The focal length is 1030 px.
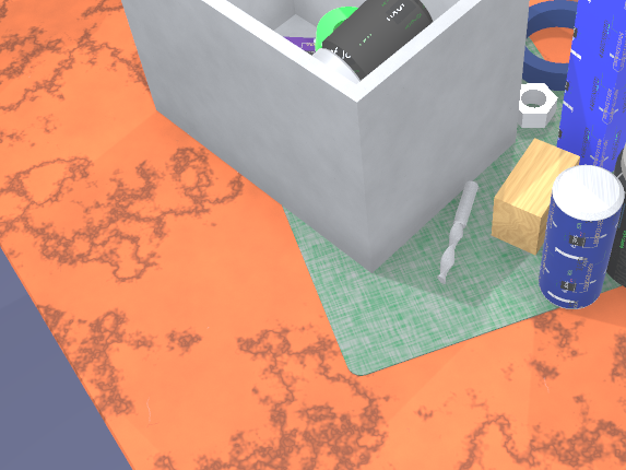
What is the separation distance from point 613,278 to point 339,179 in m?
0.250

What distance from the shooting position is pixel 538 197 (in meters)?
0.868

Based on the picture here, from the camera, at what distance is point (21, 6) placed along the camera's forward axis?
116.2 cm

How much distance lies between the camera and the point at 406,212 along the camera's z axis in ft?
2.917

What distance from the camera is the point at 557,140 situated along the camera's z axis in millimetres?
954

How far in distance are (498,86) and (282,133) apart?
19.2 cm

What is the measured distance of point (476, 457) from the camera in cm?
80.0

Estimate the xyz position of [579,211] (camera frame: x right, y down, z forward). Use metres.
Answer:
(0.197, -0.017, 0.760)

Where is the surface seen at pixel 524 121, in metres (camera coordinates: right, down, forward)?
(0.202, -0.108, 0.979)

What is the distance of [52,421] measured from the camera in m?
1.605

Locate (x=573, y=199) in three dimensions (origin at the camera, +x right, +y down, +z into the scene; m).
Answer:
(0.194, -0.027, 0.767)

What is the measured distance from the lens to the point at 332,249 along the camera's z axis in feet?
3.034

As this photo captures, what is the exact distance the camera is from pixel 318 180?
0.863m

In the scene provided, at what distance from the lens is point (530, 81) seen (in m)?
1.016
